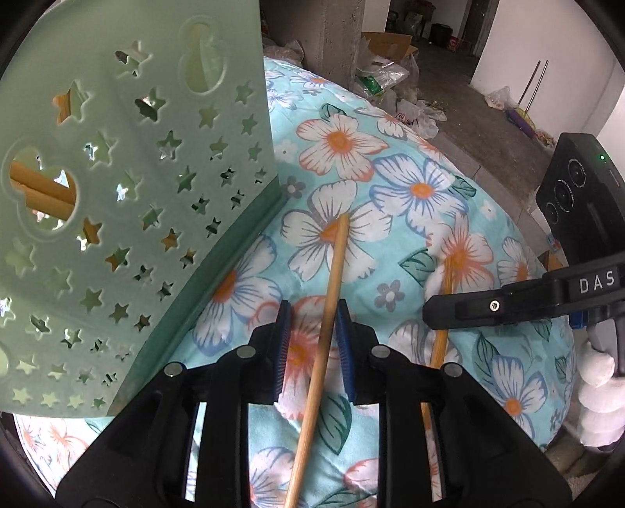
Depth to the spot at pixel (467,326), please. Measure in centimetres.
About 9.6 centimetres.
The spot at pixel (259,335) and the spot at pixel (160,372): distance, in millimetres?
About 43 millimetres.
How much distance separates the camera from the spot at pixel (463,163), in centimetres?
About 93.6 centimetres.
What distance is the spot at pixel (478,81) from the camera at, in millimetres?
About 1512 millimetres.
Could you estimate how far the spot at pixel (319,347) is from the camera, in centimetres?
About 10.8 centimetres.
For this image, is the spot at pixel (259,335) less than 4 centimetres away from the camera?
No.
